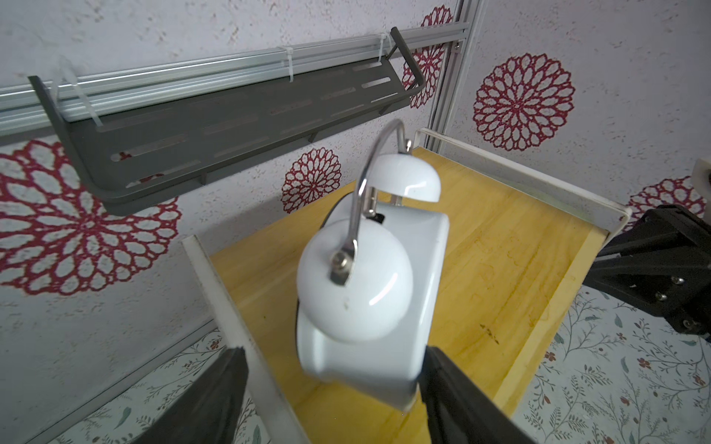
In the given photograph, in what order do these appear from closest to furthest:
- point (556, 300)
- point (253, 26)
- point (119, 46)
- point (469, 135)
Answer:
1. point (556, 300)
2. point (119, 46)
3. point (253, 26)
4. point (469, 135)

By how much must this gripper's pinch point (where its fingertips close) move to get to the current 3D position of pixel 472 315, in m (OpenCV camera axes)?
(0.088, 0.008, 0.068)

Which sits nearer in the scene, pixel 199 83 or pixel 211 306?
pixel 211 306

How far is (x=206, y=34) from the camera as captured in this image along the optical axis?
0.291 m

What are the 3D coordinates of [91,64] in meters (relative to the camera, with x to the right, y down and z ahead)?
(-0.243, -0.143, 0.244)

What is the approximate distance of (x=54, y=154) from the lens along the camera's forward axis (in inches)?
10.52

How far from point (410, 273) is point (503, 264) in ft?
0.486

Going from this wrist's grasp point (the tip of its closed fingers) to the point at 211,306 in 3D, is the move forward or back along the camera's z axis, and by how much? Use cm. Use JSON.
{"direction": "forward", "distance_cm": 4.9}

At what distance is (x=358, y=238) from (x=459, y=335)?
0.115 metres

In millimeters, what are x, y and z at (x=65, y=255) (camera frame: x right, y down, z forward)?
(-349, 43, 318)

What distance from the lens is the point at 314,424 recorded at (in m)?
0.121

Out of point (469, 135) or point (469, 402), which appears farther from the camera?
point (469, 135)

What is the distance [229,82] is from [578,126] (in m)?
0.716

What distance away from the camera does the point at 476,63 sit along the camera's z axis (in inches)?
25.55

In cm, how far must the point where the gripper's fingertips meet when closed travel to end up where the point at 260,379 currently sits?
4.9

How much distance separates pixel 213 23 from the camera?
11.41 inches

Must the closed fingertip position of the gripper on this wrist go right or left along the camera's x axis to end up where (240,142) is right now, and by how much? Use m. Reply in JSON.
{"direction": "left", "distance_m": 0.114}

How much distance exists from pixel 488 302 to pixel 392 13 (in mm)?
518

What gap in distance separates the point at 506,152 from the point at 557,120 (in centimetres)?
12.6

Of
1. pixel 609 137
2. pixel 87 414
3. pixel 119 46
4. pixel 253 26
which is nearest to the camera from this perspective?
pixel 119 46

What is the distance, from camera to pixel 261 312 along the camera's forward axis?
0.161 meters

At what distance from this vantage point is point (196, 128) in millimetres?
273

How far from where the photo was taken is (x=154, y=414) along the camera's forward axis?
1.316 ft

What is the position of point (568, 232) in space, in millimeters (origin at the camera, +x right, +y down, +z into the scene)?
(201, 11, 217)

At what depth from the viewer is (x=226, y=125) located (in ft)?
0.939

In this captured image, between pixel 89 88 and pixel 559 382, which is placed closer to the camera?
pixel 89 88

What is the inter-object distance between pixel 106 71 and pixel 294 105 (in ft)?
0.630
